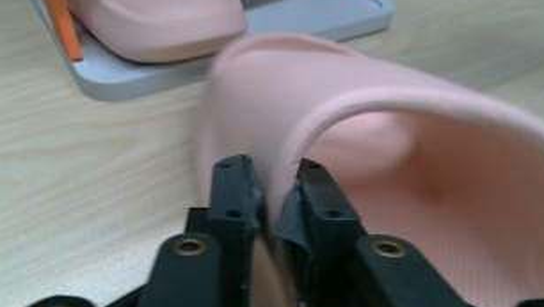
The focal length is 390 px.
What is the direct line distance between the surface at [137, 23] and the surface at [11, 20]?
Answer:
137 mm
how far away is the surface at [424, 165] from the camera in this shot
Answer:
177 mm
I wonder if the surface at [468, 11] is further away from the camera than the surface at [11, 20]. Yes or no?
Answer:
Yes
